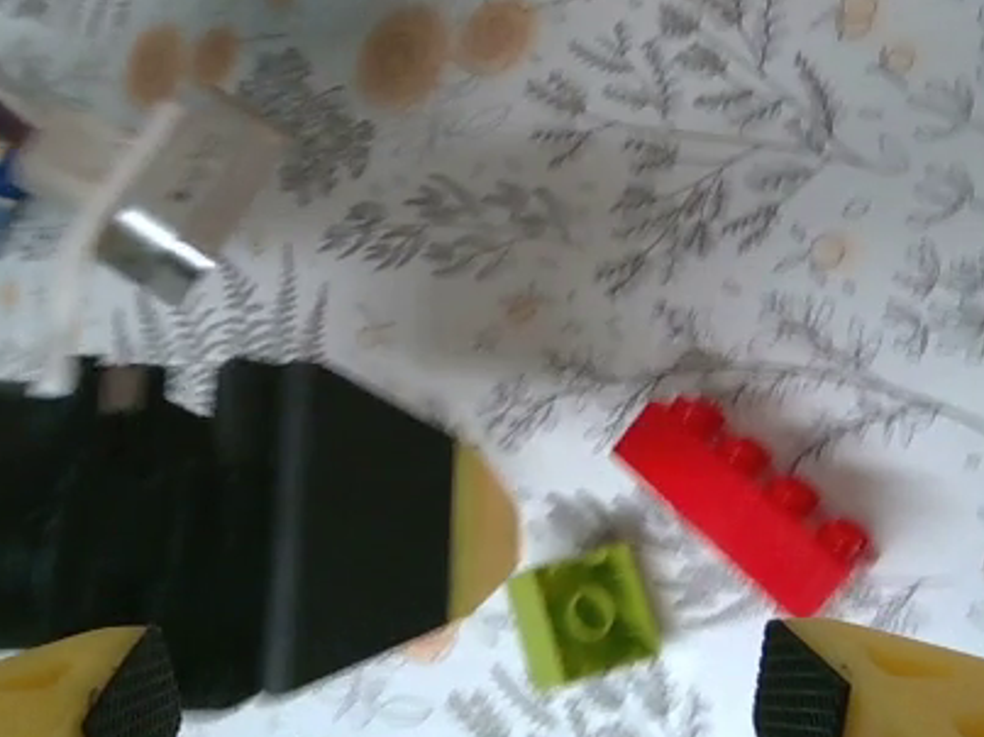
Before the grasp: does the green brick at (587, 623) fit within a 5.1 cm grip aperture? yes
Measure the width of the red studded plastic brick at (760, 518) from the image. 2.3 cm
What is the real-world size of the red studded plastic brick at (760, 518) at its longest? 6.2 cm
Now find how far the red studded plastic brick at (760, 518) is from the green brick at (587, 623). 6.1 cm
